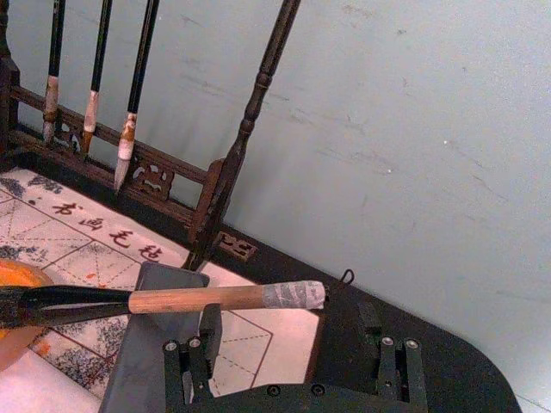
<question>Give me the range from the camera to the brush at (199, 298).</question>
<answer>It's roughly 19.4 centimeters from the lens.</answer>
<question>Estimate the camera's range to the surface at (211, 100).</question>
<answer>I'd estimate 41.0 centimeters.</answer>
<question>Estimate the distance from the camera to the surface at (376, 212).</question>
<answer>It's about 40.3 centimeters away.</answer>
<question>Compute the depth of the surface at (491, 107) in camera coordinates.</question>
<answer>33.5 centimeters, roughly.</answer>
<question>The surface at (145, 238) nearer to the lens than the surface at (336, 249)? (Y/N)</question>
<answer>Y</answer>
